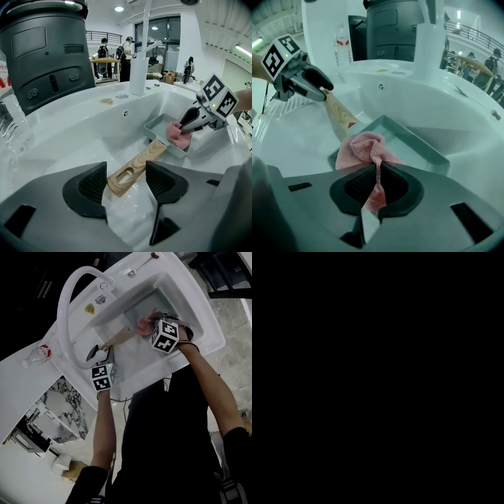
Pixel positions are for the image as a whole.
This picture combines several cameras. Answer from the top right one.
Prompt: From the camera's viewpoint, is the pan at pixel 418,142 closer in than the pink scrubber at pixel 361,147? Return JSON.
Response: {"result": false}

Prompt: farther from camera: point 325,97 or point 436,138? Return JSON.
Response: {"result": "point 325,97"}

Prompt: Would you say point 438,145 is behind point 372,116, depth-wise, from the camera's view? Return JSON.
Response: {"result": false}

